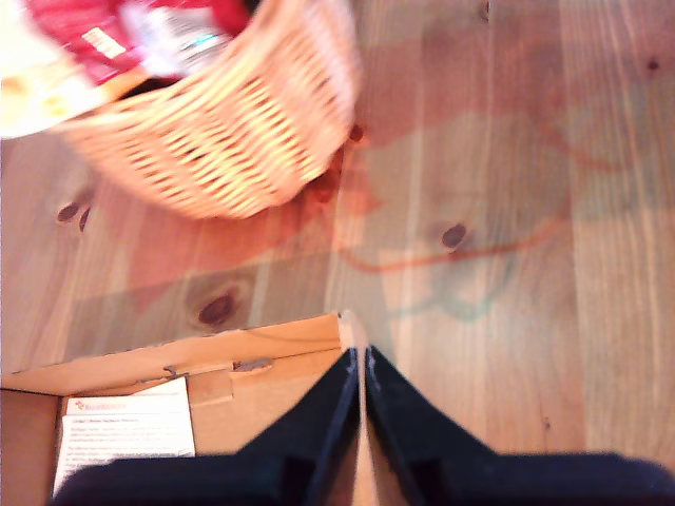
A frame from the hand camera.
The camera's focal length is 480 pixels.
Relative to the camera, the spot at pixel (444, 38) sits at a depth of 33.8 centimeters.
Checking the spot at pixel (393, 300) against the spot at pixel (353, 414), the one with less depth is the spot at pixel (353, 414).
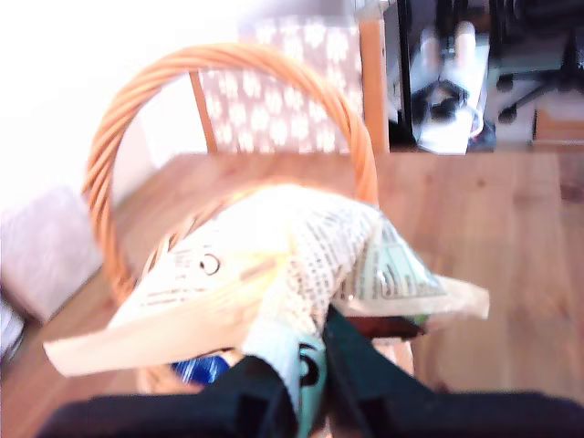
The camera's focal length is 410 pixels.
Relative to the camera, the spot at pixel (92, 265) sits at a depth of 52.1 centimeters.
Checking the spot at pixel (288, 413) against the spot at pixel (349, 36), the one with less depth is the spot at pixel (288, 413).
